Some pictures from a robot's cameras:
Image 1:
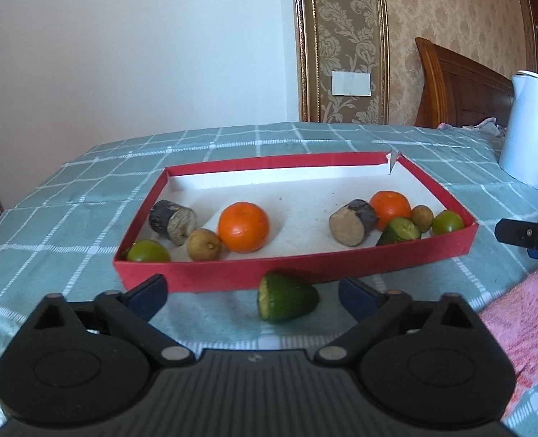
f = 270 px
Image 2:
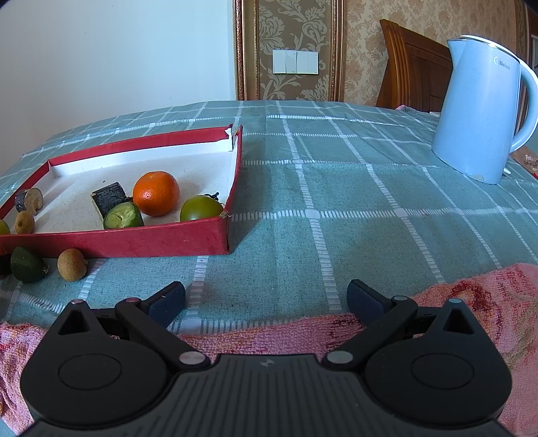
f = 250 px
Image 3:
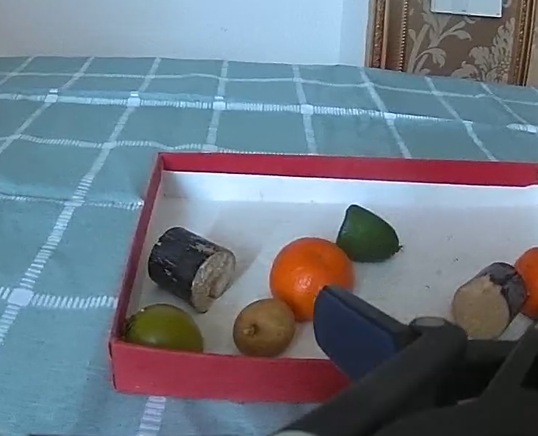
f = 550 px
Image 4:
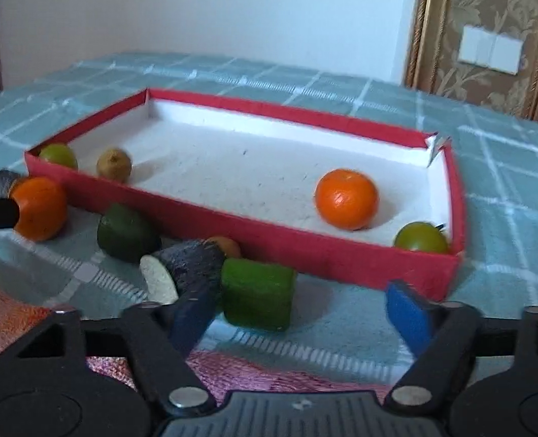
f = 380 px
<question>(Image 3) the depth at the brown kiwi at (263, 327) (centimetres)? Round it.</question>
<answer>25 cm</answer>
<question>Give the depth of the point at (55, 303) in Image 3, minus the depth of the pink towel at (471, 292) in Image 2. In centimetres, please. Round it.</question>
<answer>16 cm</answer>
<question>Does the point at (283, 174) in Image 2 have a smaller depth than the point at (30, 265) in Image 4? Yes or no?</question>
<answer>no</answer>
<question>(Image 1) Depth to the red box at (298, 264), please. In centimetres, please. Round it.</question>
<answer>17 cm</answer>
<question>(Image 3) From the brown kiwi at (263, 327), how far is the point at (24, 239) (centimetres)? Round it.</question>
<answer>17 cm</answer>
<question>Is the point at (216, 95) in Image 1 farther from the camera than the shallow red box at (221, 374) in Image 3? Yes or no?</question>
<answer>yes</answer>
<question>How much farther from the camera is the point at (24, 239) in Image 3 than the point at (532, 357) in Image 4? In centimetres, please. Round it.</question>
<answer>26 cm</answer>
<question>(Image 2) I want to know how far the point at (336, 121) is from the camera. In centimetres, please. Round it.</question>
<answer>44 cm</answer>
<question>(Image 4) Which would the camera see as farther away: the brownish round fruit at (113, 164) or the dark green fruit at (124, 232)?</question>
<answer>the brownish round fruit</answer>
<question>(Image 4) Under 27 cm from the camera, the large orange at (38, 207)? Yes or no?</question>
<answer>yes</answer>
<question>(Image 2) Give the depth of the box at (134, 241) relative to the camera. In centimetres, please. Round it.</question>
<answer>16 cm</answer>
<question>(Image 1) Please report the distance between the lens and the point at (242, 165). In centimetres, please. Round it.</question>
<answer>33 cm</answer>
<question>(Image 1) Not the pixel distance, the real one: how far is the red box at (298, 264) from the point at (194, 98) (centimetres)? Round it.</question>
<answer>77 cm</answer>
